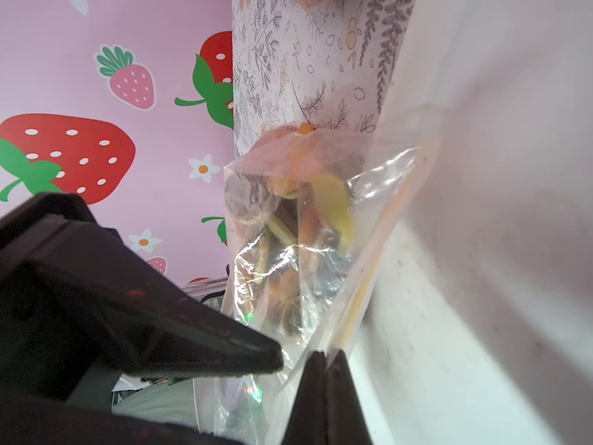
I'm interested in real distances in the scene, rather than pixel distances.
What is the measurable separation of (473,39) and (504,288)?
6.8 centimetres

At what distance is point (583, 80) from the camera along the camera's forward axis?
0.176 feet

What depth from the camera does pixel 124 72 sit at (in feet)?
1.585

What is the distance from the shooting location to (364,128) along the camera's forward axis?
0.139 meters

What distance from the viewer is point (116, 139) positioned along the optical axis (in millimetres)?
538

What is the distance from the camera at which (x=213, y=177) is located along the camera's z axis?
642 millimetres

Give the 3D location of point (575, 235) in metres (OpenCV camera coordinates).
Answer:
(0.064, 0.003, 0.060)

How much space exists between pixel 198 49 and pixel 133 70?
4.28 inches

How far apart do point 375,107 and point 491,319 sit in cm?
9.3

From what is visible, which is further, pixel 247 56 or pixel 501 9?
pixel 247 56

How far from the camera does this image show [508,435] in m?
0.083

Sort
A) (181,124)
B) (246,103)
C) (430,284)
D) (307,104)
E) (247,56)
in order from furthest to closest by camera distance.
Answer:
(181,124) → (246,103) → (247,56) → (307,104) → (430,284)

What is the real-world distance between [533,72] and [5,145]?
67.8cm

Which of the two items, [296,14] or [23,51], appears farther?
[23,51]

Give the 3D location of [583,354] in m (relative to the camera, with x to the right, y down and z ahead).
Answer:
(0.067, 0.029, 0.062)

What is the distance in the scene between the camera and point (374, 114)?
5.14 inches

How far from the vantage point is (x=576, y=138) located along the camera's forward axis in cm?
5.6

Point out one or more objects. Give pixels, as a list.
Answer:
- cookies (297, 222)
